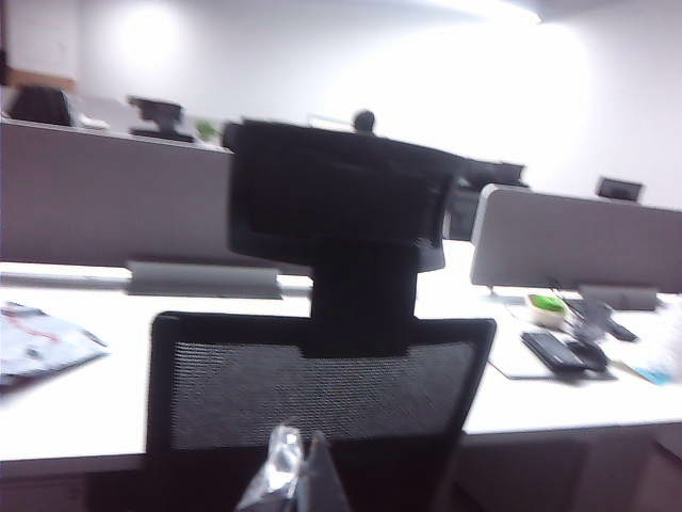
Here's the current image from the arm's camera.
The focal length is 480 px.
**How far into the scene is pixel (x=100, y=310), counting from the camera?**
104.1 cm

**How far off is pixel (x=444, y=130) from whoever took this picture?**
547.9 cm

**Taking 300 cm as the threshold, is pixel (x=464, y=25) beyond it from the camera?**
yes

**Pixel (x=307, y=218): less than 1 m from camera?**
yes

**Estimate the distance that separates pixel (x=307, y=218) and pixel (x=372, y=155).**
10.7 cm

